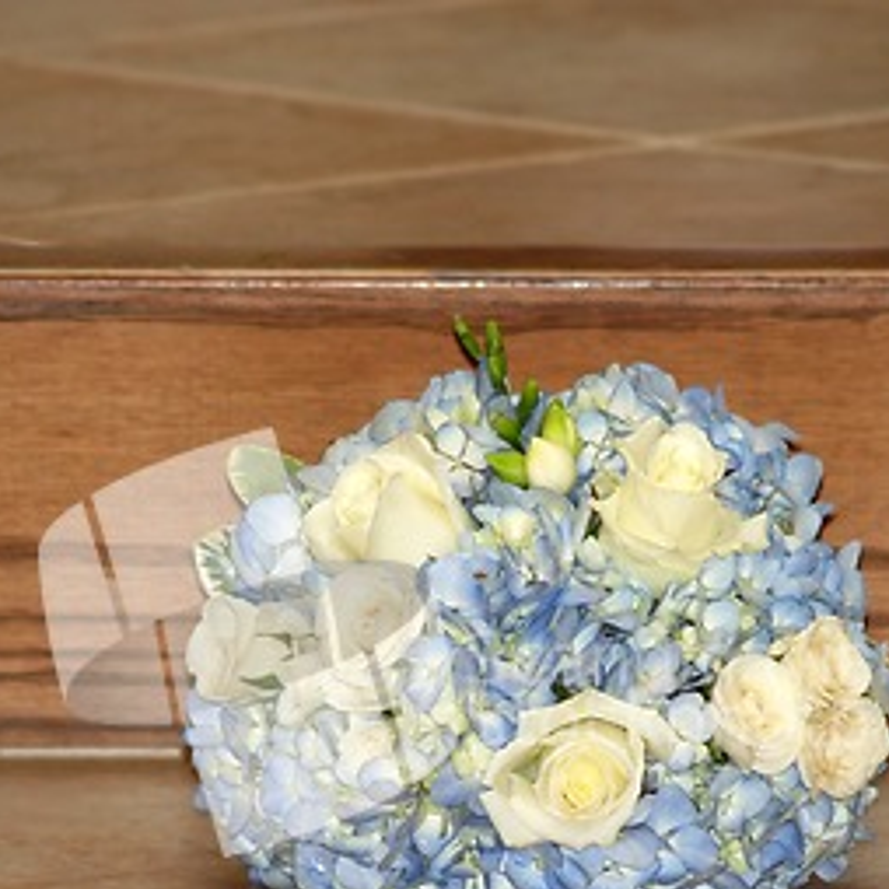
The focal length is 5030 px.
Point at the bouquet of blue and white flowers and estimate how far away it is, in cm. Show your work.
Pixel: (537, 663)
Endpoints: (187, 656), (887, 663)
Apparent size = √((887 − 187)² + (663 − 656)²) = 700 px
Physical size ≈ 23.8 cm
Distance from the camera = focal length × physical size ÷ apparent size = 5030 × 23.8 ÷ 700 = 171.0 cm
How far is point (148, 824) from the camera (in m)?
1.875
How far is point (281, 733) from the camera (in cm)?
170.6
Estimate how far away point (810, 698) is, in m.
1.713
